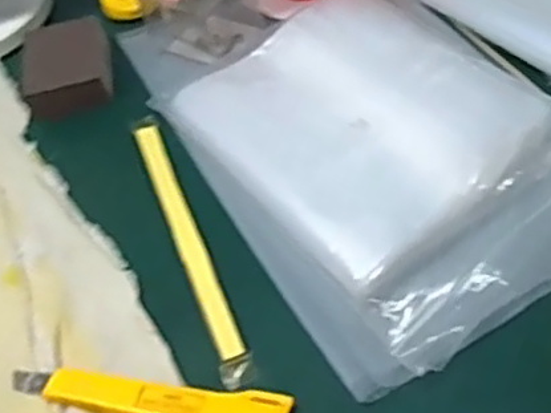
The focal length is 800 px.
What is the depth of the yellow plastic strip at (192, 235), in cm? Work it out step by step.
Edges: (144, 122), (236, 365)
Real span ≈ 14.2 cm
Apparent span = √((236 - 144)² + (365 - 122)²) = 260 px
Distance = focal length · real span / apparent span = 800 · 14.2 / 260 = 43.7 cm
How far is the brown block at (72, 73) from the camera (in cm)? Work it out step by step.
Edges: (68, 20), (68, 115)
Real span ≈ 6.2 cm
Apparent span = 115 - 20 = 95 px
Distance = focal length · real span / apparent span = 800 · 6.2 / 95 = 52.2 cm
